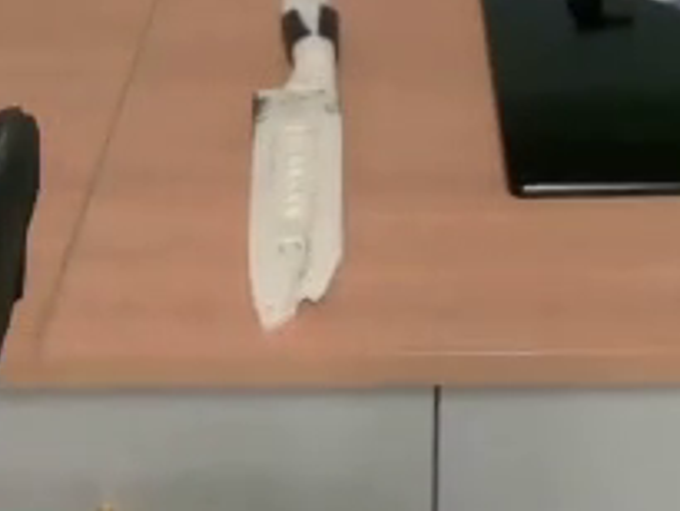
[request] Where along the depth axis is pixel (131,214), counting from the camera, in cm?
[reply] That's 47.4 cm.
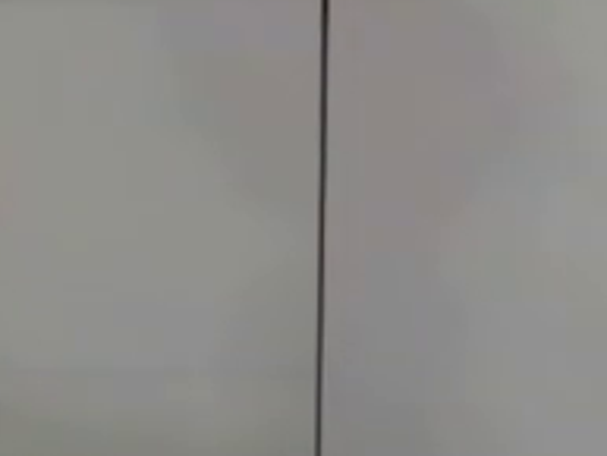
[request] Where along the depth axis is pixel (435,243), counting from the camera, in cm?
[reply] That's 44.1 cm.
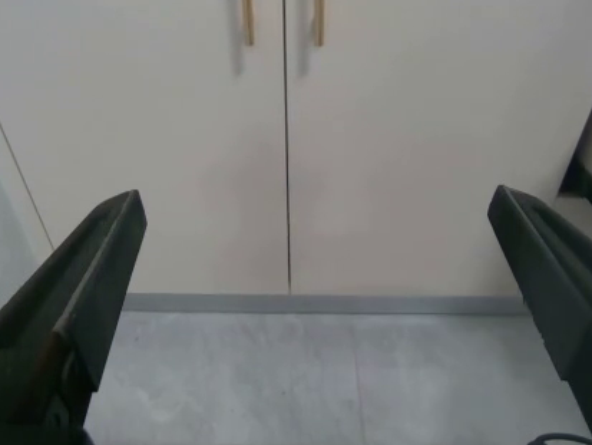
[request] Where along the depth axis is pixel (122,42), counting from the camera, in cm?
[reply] That's 58.4 cm.
